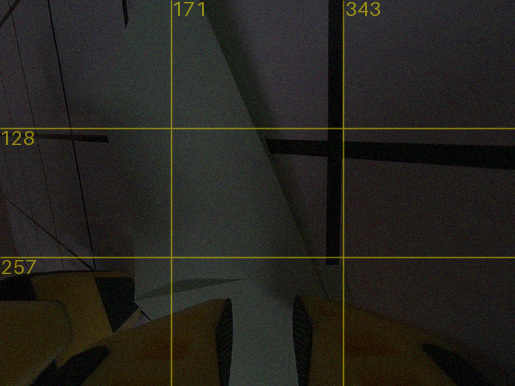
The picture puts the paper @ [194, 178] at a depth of 11.8 centimeters.
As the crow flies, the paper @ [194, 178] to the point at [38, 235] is 35.3 centimeters.
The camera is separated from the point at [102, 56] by 15.6 centimeters.
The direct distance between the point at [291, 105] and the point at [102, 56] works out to 12.2 centimeters.
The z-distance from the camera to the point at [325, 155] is 8.0 centimeters.
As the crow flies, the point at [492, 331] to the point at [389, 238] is 2.6 centimeters.
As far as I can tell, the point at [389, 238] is 7.2 centimeters from the camera.
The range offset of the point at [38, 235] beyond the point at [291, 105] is 29.1 centimeters.
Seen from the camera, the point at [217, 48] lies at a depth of 9.8 centimeters.
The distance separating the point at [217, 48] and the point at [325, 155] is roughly 5.0 centimeters.
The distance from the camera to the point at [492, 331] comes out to 6.1 centimeters.
